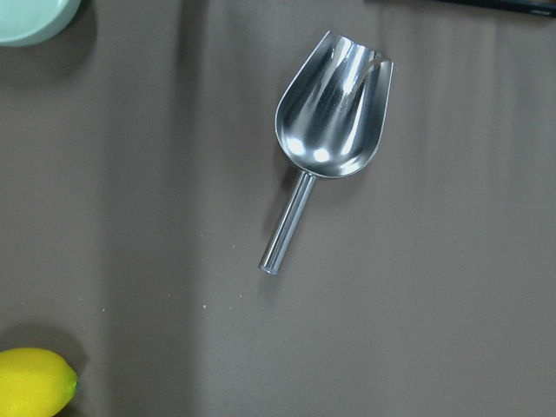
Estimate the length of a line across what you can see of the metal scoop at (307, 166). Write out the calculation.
Real size: about 22.4 cm
Opposite edges: (260, 262), (367, 48)
Size in pixels = sqrt((367 - 260)^2 + (262 - 48)^2) = 239 px
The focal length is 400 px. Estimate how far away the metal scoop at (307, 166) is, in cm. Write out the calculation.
Distance = focal length * real size / size in pixels = 400 * 22.4 / 239 = 37.5 cm
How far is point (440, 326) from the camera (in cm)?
40.7
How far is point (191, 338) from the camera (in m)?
0.39
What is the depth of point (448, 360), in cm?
40.9
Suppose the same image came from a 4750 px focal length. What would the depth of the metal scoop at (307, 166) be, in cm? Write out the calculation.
Distance = focal length * real size / size in pixels = 4750 * 22.4 / 239 = 445.2 cm
